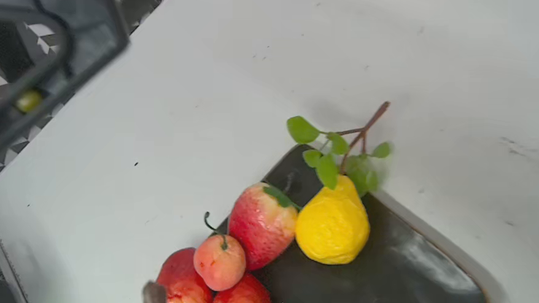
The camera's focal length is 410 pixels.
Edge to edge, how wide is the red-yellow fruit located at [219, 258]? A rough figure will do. 0.04 metres
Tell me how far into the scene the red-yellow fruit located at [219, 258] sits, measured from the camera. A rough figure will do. 0.32 metres
